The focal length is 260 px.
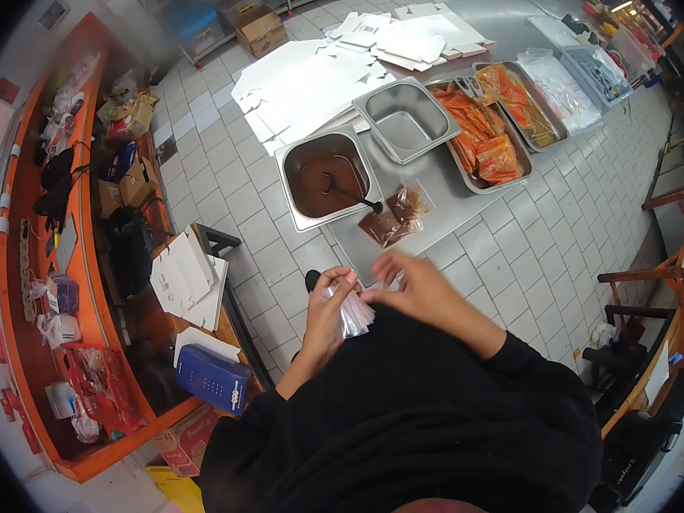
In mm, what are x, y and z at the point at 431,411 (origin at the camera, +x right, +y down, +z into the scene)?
(68, 121, 170)

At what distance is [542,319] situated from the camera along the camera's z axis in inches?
49.33

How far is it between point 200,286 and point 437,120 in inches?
39.22

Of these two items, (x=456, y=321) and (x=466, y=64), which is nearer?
(x=456, y=321)

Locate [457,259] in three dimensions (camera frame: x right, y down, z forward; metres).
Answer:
(0.605, 0.017, 1.291)

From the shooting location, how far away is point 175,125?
1.58m

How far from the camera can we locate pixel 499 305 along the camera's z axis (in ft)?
4.19

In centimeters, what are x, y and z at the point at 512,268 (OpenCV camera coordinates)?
(98.4, 7.6, 129.8)

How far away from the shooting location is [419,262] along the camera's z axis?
324 mm

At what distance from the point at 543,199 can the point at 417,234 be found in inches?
57.28

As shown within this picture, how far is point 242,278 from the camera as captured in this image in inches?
56.36

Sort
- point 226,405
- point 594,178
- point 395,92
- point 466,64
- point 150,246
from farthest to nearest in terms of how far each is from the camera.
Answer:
point 594,178
point 150,246
point 226,405
point 466,64
point 395,92

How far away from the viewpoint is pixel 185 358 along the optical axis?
82.4 cm

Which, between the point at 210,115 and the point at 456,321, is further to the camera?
the point at 210,115

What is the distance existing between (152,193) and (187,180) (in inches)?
10.67

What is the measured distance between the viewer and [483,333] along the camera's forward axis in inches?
11.68

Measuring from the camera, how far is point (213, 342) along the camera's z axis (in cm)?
94.6

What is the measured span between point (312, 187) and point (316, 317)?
0.946ft

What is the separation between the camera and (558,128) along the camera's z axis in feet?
1.65

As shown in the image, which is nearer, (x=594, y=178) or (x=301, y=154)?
(x=301, y=154)

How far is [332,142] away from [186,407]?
114.8cm

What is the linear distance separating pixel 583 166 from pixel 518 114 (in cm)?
166.0

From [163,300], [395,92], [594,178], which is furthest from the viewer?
[594,178]
